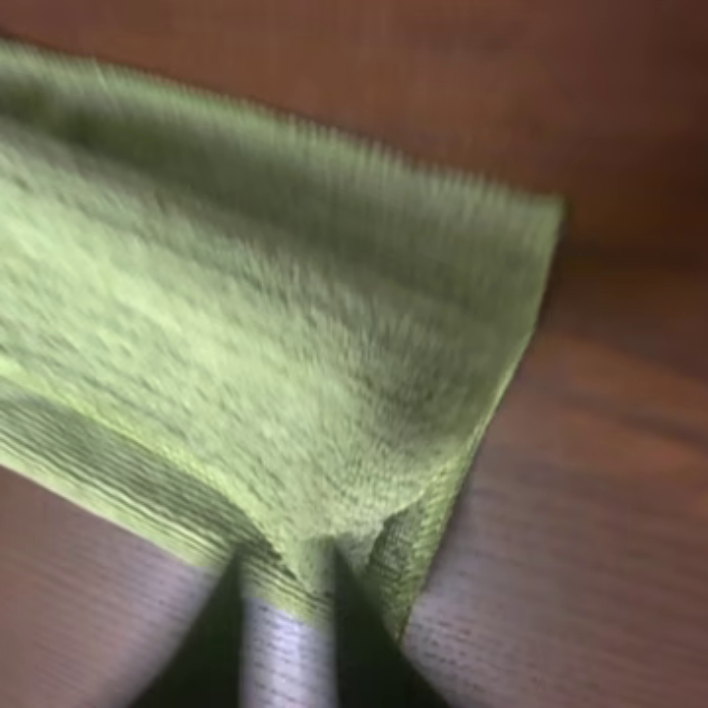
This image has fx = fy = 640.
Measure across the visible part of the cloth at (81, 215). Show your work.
Actual size ≈ 13.0 cm
Edges: (5, 464), (127, 70)
Size in pixels = √((127 - 5)² + (464 - 70)²) = 412 px
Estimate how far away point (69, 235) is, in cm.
18.4
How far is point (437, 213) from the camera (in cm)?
15.0
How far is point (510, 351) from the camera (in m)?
0.149
